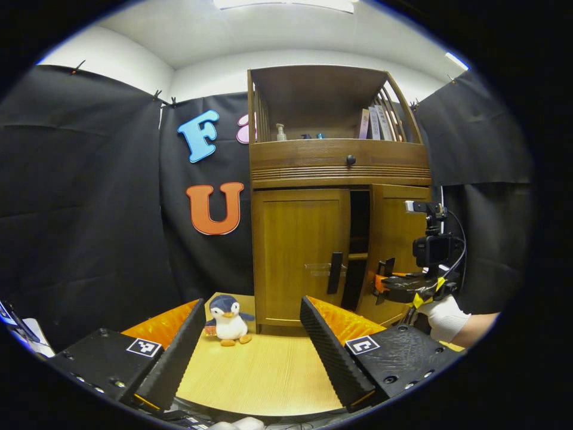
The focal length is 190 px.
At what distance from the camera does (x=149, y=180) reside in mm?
776

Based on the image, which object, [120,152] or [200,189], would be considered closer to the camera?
[120,152]

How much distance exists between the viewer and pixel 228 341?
0.491 metres

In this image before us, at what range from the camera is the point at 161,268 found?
0.802 m

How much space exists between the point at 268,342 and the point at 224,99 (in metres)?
1.341

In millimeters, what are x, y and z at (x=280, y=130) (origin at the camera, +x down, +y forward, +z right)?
(-424, 772, -15)

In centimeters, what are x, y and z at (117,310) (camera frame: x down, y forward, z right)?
(48.0, 47.8, -70.5)

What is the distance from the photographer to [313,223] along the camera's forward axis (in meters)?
0.503

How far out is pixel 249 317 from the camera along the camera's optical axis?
0.562 metres

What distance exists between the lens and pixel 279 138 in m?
0.775

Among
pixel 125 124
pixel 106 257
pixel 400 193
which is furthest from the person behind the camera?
pixel 125 124

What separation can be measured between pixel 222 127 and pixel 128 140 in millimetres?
511

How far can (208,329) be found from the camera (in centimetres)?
49.8

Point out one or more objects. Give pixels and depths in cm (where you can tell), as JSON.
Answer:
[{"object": "plush penguin", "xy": [230, 320], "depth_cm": 50.2}, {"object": "wooden table", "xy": [263, 371]}, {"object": "wooden shoe cabinet", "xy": [339, 167], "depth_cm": 48.1}, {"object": "bottle", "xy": [281, 132], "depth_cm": 77.5}, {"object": "dark upright handle", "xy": [335, 272], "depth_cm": 47.7}]

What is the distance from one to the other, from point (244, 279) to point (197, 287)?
0.300m

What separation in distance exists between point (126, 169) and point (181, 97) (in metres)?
0.708

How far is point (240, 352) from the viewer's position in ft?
1.461

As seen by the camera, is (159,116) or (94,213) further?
(159,116)
